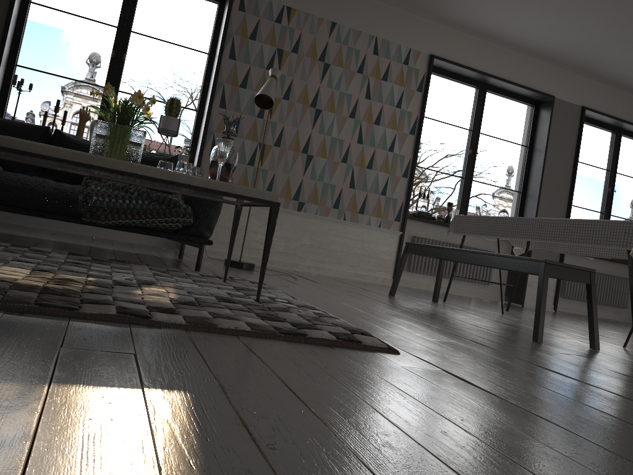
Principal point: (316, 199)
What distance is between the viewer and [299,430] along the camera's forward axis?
95 cm

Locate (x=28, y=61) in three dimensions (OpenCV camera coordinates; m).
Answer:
(-17.02, -8.18, 32.29)

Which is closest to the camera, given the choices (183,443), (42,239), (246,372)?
(183,443)

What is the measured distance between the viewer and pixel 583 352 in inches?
115

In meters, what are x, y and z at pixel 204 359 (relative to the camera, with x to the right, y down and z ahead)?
(-0.27, 0.38, 1.31)

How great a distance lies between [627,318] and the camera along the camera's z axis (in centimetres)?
762

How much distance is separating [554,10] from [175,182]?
4.69 metres

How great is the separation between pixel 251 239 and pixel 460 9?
3248 millimetres

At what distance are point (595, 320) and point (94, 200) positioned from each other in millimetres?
3013

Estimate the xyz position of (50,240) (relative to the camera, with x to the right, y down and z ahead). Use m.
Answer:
(-1.87, 0.29, 3.85)

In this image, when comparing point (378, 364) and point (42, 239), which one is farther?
point (42, 239)

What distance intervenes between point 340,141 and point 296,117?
0.54 metres

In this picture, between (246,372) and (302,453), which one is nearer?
(302,453)

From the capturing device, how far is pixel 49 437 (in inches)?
29.3

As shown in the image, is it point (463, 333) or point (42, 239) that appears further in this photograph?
point (42, 239)

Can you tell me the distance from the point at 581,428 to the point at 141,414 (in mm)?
1017

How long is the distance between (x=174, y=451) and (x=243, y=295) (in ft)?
5.88

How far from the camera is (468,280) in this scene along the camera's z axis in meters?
6.58

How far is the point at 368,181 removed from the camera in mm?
5880

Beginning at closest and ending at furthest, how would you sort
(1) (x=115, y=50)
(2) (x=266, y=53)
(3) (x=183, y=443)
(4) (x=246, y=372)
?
(3) (x=183, y=443)
(4) (x=246, y=372)
(1) (x=115, y=50)
(2) (x=266, y=53)

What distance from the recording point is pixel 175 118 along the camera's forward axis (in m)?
5.09

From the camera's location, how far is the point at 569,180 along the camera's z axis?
6.90 m

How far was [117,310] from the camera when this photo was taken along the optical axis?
160 centimetres
